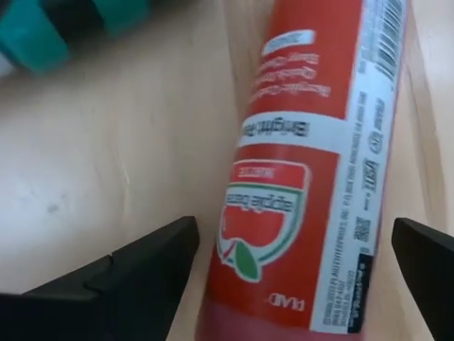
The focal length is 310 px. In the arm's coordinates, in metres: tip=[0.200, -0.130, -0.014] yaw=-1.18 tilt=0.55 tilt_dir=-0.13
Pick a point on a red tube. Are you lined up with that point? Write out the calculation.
Red tube: pixel (294, 252)
Going straight down, the gripper lands at: (300, 227)
Gap right in the image ≈ -0.015 m
Gap up in the image ≈ -0.004 m
Image right, in the arm's axes = (cos(yaw), sin(yaw)) = (cos(-1.18), sin(-1.18)) = (0.381, -0.925)
Image up, in the arm's axes = (-sin(yaw), cos(yaw)) = (0.925, 0.381)
Move = gap right * image right + gap up * image up = -0.015 * (0.381, -0.925) + (-0.004) * (0.925, 0.381) = (-0.009, 0.012) m
Goal = tip + move = (0.200, -0.130) + (-0.009, 0.012) = (0.191, -0.118) m
Length of the move = sqrt((-0.009)^2 + 0.012^2) = 0.015 m
Lined up (within 0.02 m)? 0.015 < 0.02, so yes
